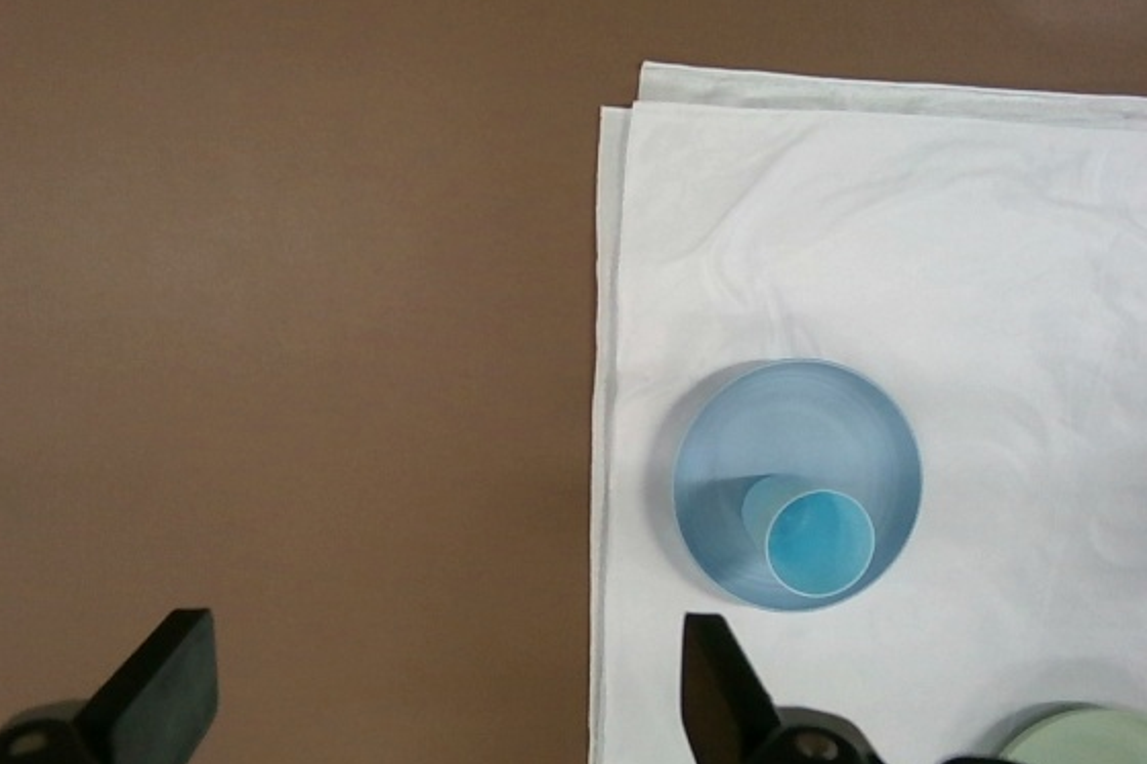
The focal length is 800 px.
1. Which would hide a larger part of the camera image when carried close to the lens, the cup or the blue plate seen at x=808, y=420?
the blue plate
2. Suppose the image were accidentally flipped top-to-bottom. On which side of centre would the cup then be, right or left?
right
3. To slide the cup away from the centre of the photo, which side of it should you push on, left or right?
left
